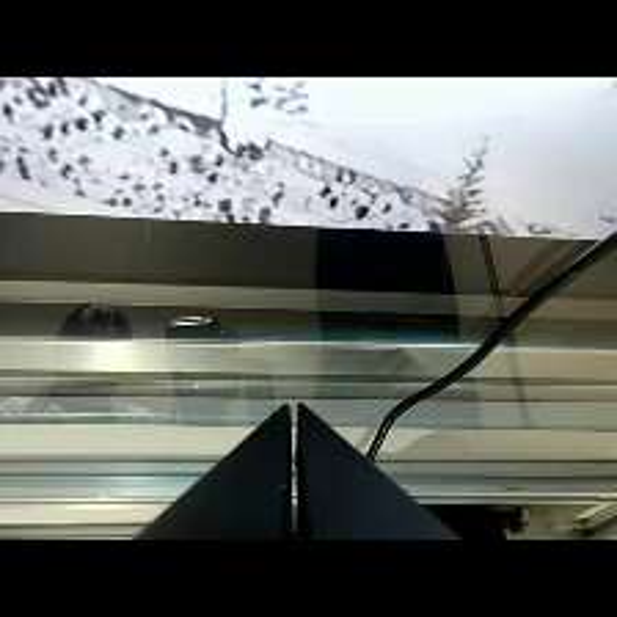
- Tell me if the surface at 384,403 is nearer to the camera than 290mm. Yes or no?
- no
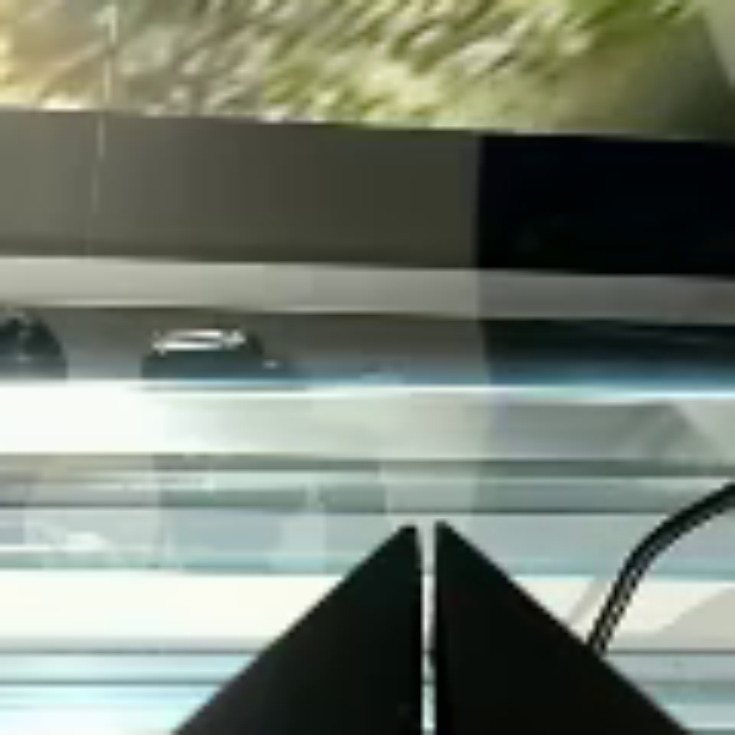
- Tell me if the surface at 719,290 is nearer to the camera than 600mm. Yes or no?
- yes
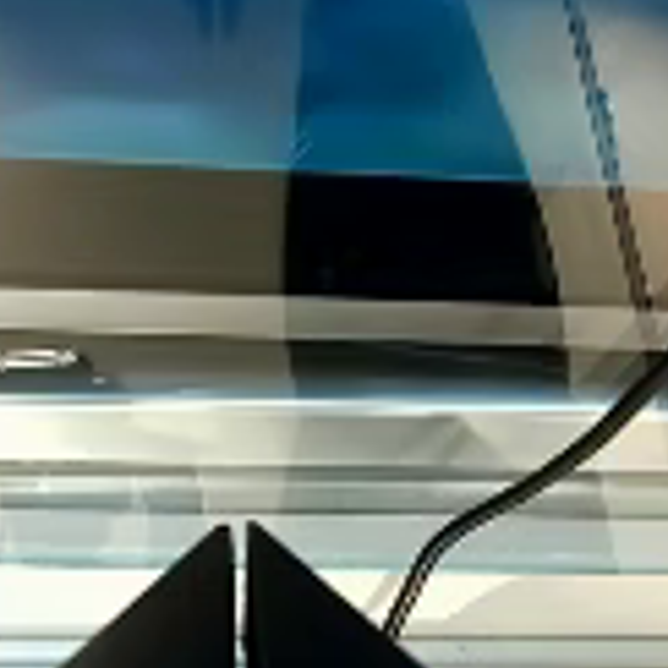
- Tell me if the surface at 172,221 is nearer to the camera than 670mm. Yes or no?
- yes
